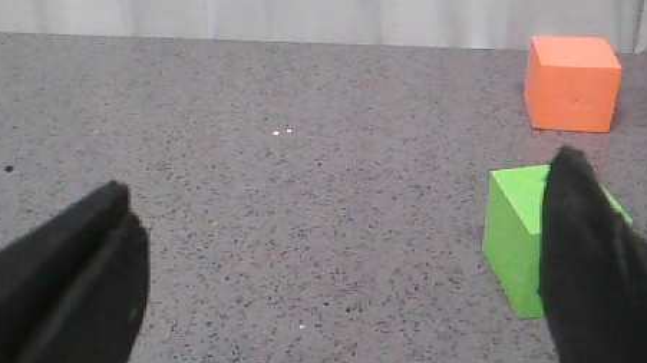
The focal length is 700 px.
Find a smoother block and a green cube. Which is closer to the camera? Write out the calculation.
Smoother block: at (573, 71), depth: about 56.0 cm
Green cube: at (511, 243), depth: about 40.8 cm
Comparison: 40.8 < 56.0
Closer to the camera: green cube
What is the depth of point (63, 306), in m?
0.082
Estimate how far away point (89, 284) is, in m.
0.086
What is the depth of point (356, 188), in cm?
51.7
